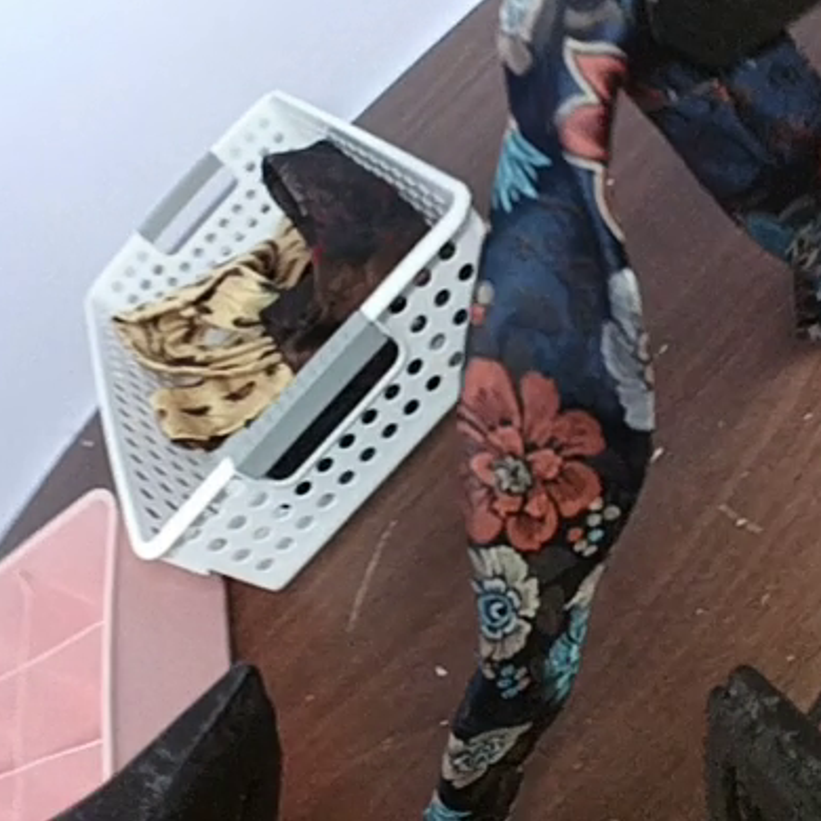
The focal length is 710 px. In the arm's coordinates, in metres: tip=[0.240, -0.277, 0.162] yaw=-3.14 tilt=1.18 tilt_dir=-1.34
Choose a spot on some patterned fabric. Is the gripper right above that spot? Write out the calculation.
Patterned fabric: at (556, 398)
Going straight down, the gripper lands at: (712, 766)
Error right in the image ~ 0.017 m (as if seen from straight overhead; perspective puts the point's pixel left of the landing spot)
Error up in the image ~ 0.045 m
Image right, in the arm's axes = (cos(yaw), sin(yaw)) = (cos(-3.14), sin(-3.14)) = (-1.000, -0.002)
Image up, in the arm's axes = (-sin(yaw), cos(yaw)) = (0.002, -1.000)
Move = error right * image right + error up * image up = 0.017 * (-1.000, -0.002) + 0.045 * (0.002, -1.000) = (-0.017, -0.045) m
New position = tip + move = (0.240, -0.277) + (-0.017, -0.045) = (0.223, -0.322) m
Distance to move = sqrt((-0.017)**2 + (-0.045)**2) = 0.048 m
Lined up (within 0.02 m)? 0.048 >= 0.02, so no
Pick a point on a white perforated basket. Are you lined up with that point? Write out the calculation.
White perforated basket: at (201, 510)
Going straight down, the gripper lands at: (712, 766)
Error right in the image ~ -0.170 m
Error up in the image ~ 0.098 m
Image right, in the arm's axes = (cos(yaw), sin(yaw)) = (cos(-3.14), sin(-3.14)) = (-1.000, -0.002)
Image up, in the arm's axes = (-sin(yaw), cos(yaw)) = (0.002, -1.000)
Move = error right * image right + error up * image up = -0.170 * (-1.000, -0.002) + 0.098 * (0.002, -1.000) = (0.170, -0.098) m
New position = tip + move = (0.240, -0.277) + (0.170, -0.098) = (0.410, -0.375) m
Distance to move = sqrt(0.170**2 + (-0.098)**2) = 0.196 m
Lined up (within 0.02 m)? 0.196 >= 0.02, so no
